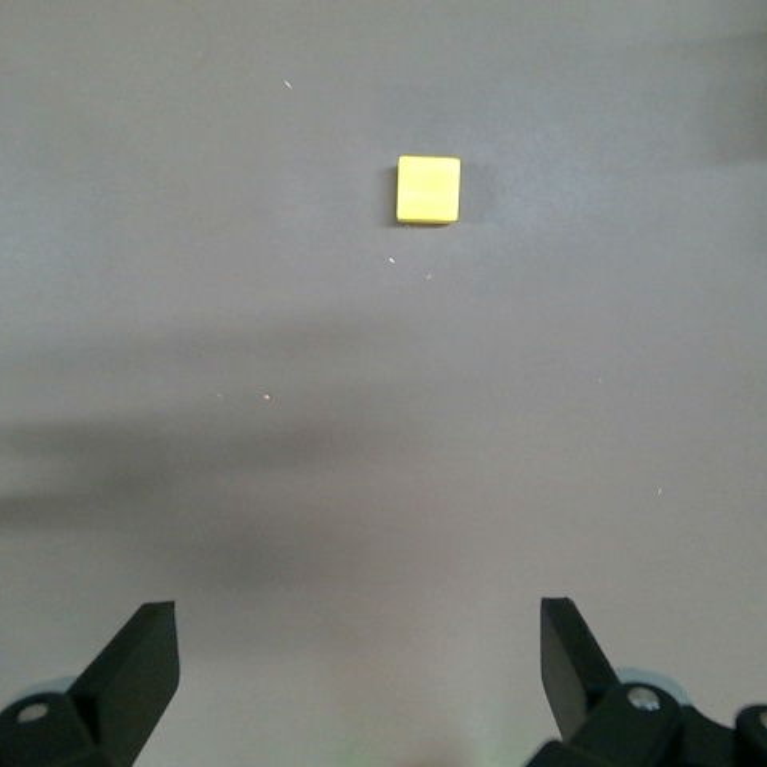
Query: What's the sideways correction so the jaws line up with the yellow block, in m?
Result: 0.038 m to the right.
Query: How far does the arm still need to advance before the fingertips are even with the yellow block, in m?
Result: 0.358 m.
